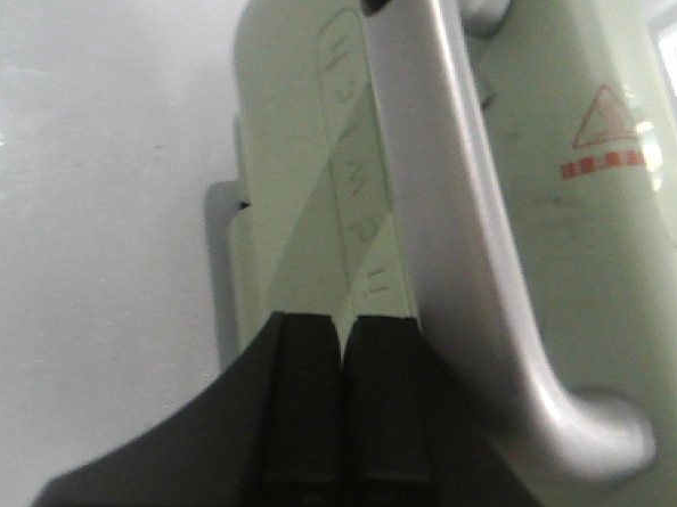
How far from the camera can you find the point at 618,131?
12.8 centimetres

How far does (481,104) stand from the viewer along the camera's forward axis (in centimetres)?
15.2

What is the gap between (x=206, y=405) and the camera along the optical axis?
0.08m

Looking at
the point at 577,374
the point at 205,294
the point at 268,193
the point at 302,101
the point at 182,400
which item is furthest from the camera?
the point at 205,294

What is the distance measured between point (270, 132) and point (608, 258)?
0.13 m

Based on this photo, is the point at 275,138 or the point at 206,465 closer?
the point at 206,465

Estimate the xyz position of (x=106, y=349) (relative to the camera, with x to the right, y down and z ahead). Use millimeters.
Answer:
(-118, 48, 290)

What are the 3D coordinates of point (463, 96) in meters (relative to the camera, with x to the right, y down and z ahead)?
(0.022, -0.028, 0.100)

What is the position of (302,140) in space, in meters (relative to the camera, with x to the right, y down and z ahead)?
(-0.013, -0.040, 0.196)

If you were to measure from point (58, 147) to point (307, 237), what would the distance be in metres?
0.18

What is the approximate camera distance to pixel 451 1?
0.343 feet

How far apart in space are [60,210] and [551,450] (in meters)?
0.28

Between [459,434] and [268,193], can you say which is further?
[268,193]

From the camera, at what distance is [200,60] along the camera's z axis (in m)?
0.36

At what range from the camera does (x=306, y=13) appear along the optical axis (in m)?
0.20

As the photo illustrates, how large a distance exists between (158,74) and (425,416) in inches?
12.41

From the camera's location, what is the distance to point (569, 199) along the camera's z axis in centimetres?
13.2

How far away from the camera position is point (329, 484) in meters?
0.07

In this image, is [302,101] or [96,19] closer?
[302,101]

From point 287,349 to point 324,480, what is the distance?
33 mm

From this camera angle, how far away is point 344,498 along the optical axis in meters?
0.08

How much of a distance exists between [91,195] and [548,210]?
0.25 m

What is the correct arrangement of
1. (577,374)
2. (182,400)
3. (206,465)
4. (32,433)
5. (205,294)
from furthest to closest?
(205,294) > (182,400) > (32,433) > (577,374) > (206,465)
